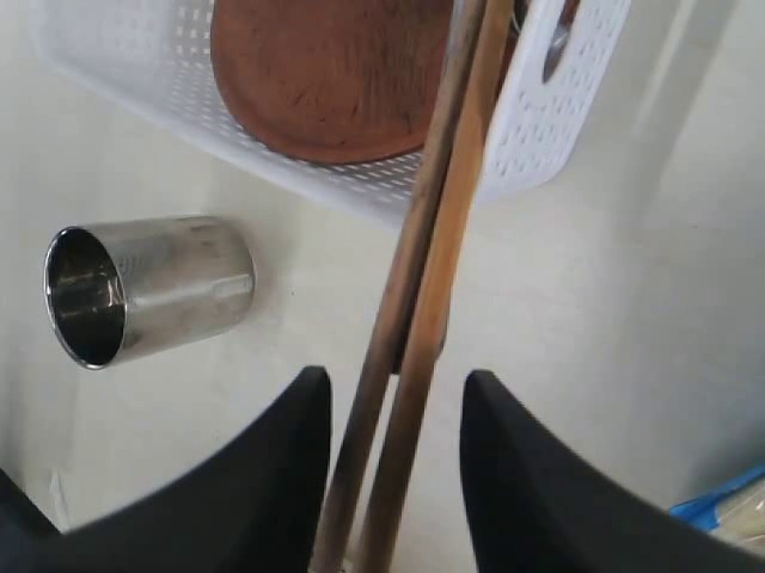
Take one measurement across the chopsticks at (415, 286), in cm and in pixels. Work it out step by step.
Physical span ≈ 1.5 cm
Edge pixels: (387, 280), (450, 295)
Apparent span = sqrt((450 - 387)^2 + (295 - 280)^2) = 65 px
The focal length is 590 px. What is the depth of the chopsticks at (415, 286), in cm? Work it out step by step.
Distance = focal length * physical span / apparent span = 590 * 1.5 / 65 = 13.6 cm
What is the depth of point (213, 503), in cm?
6.7
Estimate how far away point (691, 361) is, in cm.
20.4
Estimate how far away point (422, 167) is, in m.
0.148
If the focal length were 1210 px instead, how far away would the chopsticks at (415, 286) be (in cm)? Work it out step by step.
Distance = focal length * physical span / apparent span = 1210 * 1.5 / 65 = 27.9 cm
